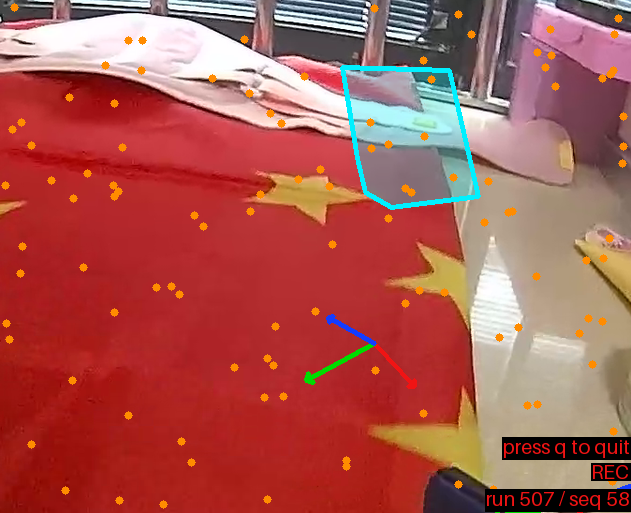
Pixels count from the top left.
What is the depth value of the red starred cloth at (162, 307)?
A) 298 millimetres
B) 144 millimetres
A)
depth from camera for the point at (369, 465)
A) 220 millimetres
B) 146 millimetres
A)
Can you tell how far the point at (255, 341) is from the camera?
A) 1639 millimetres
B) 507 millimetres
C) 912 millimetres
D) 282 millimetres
D)
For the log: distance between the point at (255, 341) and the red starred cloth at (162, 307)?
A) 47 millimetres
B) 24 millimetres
A)
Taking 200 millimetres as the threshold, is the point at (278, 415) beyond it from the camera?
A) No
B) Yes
B)
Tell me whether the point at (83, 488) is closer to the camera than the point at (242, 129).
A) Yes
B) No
A)
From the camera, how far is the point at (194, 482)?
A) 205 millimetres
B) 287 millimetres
A)
